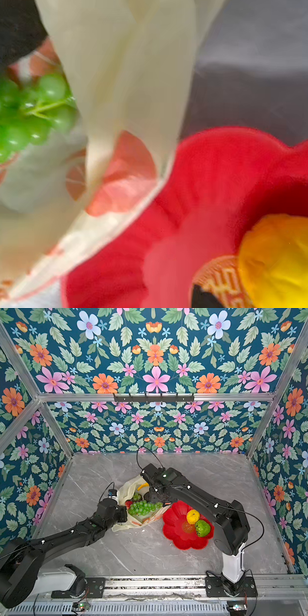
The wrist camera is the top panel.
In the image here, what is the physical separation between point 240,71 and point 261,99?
24 millimetres

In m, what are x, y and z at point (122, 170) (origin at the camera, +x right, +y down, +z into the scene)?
(-0.015, 0.007, 0.156)

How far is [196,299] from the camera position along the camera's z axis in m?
0.104

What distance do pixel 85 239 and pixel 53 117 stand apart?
0.081 metres

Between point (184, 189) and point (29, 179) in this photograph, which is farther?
point (184, 189)

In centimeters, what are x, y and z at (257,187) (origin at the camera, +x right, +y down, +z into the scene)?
(6.7, 2.0, 25.6)

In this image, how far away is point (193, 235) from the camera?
0.264 m

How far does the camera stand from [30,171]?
8.54 inches

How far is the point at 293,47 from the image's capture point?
255 mm

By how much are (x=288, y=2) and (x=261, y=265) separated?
0.164 metres

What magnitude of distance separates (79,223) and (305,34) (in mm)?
200

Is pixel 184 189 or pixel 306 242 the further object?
pixel 184 189

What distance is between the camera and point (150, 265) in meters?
0.259

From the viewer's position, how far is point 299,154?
0.718ft

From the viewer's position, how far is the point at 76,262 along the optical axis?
0.166 metres

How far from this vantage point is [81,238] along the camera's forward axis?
16.0 cm

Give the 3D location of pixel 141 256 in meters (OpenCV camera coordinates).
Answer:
(-0.012, 0.069, 0.255)

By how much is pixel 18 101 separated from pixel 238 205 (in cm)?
17.1

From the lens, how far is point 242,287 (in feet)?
0.909

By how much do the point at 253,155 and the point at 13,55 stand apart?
15.5cm
